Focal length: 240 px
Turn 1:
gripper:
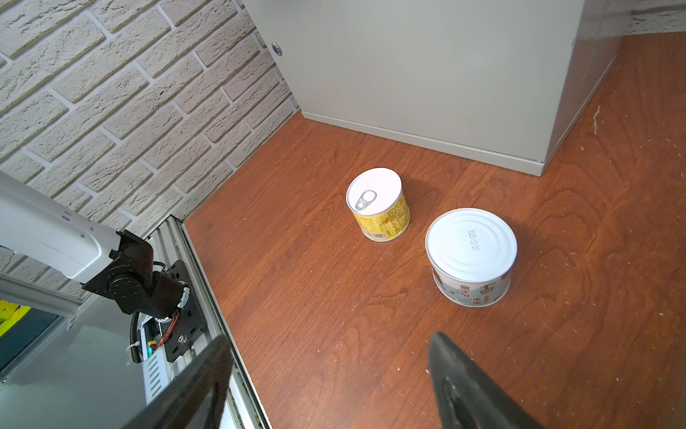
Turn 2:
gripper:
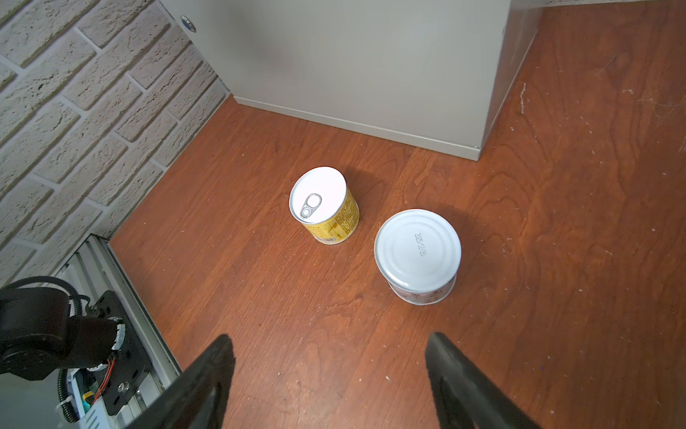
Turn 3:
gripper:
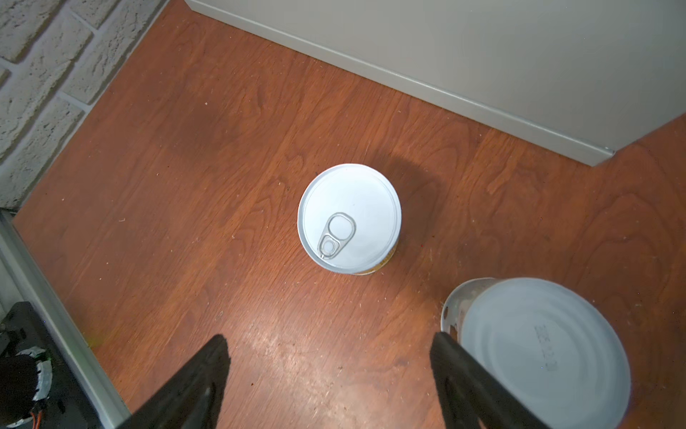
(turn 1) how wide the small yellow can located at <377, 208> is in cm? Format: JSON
{"value_cm": 6.7}

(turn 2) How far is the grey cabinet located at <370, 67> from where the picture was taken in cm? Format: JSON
{"value_cm": 27.8}

